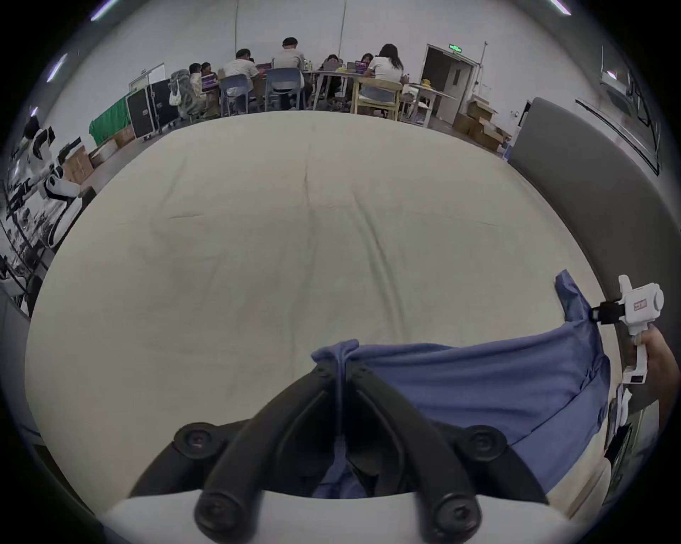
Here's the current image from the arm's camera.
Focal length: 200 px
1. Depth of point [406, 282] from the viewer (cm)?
22.9 cm.
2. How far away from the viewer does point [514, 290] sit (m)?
0.243 m.
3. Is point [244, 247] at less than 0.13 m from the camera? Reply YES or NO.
NO.
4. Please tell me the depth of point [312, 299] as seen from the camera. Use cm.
20.5 cm.
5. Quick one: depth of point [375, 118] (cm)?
73.6 cm.
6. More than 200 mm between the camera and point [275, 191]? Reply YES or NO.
YES.
